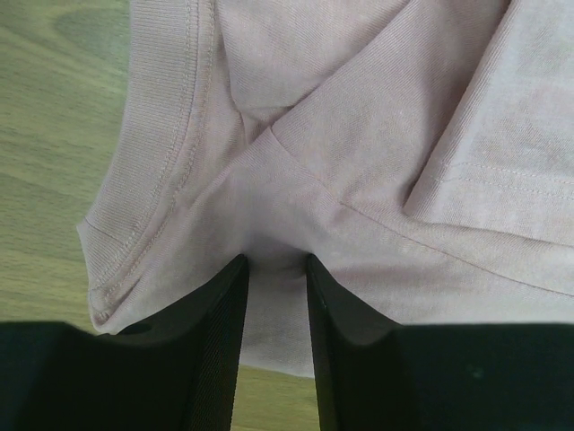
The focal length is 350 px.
How far away from the viewer does pixel [228, 268] sit, in inches? Say it as you would aloud.
five inches
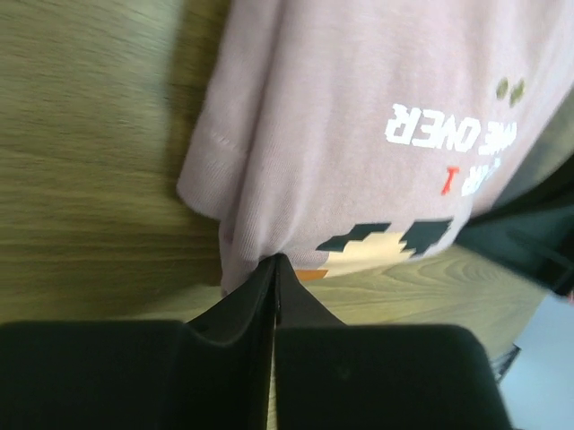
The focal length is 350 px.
How far away from the viewer does pixel [113, 274] sit, in inches? Say it as you would aloud.
five inches
